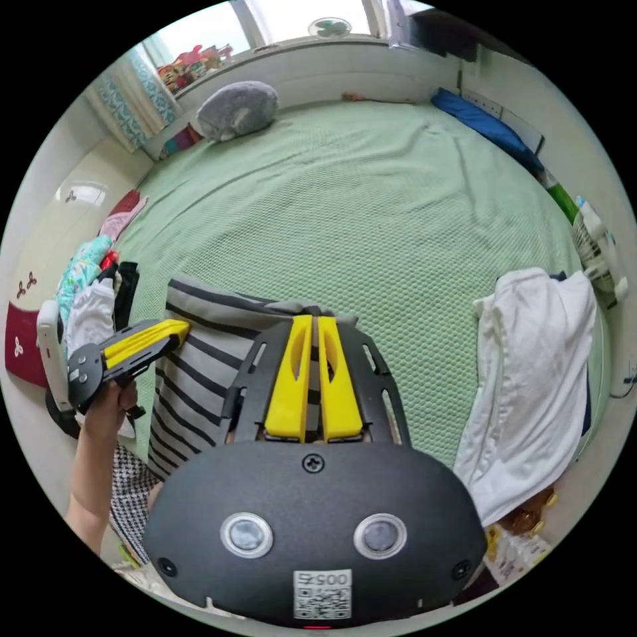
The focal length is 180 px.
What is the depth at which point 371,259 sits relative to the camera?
222 millimetres

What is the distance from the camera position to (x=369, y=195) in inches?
10.20

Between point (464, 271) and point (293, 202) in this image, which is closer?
point (464, 271)

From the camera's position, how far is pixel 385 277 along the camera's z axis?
0.211m

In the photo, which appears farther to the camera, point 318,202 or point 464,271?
point 318,202

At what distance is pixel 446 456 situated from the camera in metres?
0.146

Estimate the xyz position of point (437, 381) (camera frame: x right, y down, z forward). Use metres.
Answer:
(0.125, 0.064, 0.169)

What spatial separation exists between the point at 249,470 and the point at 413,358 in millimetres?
183

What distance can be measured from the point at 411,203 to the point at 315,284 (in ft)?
0.683

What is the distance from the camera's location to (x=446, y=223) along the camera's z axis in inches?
8.50

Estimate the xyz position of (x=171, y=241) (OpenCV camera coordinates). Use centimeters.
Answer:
(-37.0, -19.8, 34.3)

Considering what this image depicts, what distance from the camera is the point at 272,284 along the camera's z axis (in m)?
0.244

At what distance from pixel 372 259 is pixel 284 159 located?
1.329 feet

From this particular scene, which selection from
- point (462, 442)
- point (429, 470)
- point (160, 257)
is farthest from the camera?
point (160, 257)

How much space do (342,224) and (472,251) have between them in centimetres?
19.4

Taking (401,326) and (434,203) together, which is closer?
(401,326)

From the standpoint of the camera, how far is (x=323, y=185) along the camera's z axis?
28.7cm

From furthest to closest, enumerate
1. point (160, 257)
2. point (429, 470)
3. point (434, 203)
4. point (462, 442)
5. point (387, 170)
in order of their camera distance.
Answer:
point (160, 257) > point (387, 170) > point (434, 203) > point (462, 442) > point (429, 470)

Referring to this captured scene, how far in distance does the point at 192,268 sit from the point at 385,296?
1.115 ft

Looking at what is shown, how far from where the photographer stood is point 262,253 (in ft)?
0.888

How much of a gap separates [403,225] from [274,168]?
14.11 inches

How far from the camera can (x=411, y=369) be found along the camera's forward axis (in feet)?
0.584

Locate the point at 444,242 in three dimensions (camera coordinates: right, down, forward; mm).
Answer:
(172, -110, 210)
